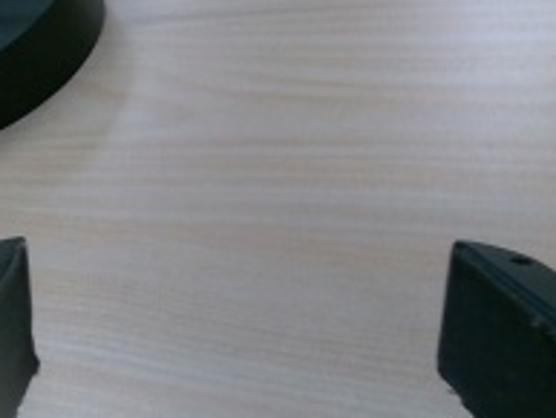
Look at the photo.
If you measured straight from the surface at (x=324, y=321) to the surface at (x=87, y=177) with a ruler, what would you get? Give it in cm. -> 10.0 centimetres
what depth is the surface at (x=148, y=108) at
Give it in cm. -> 23.6 centimetres
distance from camera to the surface at (x=191, y=376)? Give it in cm. -> 16.5 centimetres
Does the surface at (x=105, y=119) lie beyond 30 centimetres of the camera? (yes/no) -> No
Say whether the surface at (x=321, y=56) is located less than 20 centimetres from the camera that shot this. (yes/no) -> No
What's the camera depth reading for the surface at (x=286, y=234)? Give it in cm. -> 19.2 centimetres
Distance of the surface at (x=324, y=321) from the lens? Give it in cm. -> 17.3 centimetres
What is the depth value of the surface at (x=87, y=177)? Give it in cm. -> 21.6 centimetres
